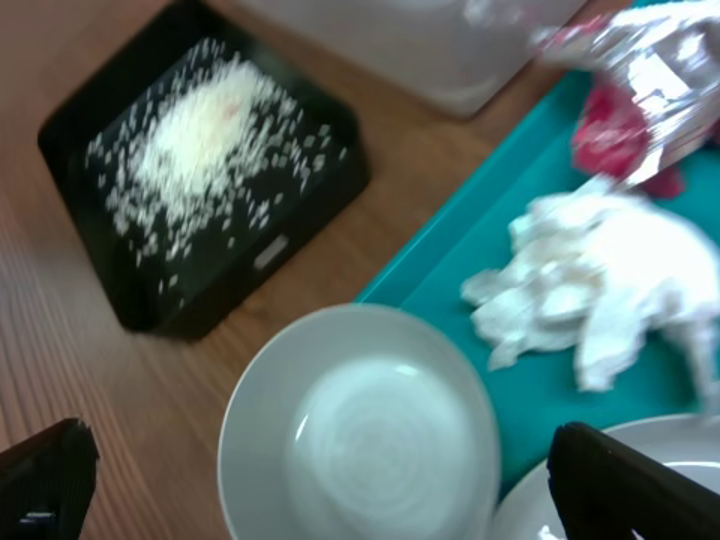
Left or right of the claw is the bowl near [360, 440]?
A. left
B. right
B. right
Say whether the arm needs to shift left or right to align with the black tray near [221, 272].
A. left
B. right
A. left
The bowl near [360, 440] — how far ahead of the fingertips along the approach axis?
A. 3 in
B. 4 in
B. 4 in
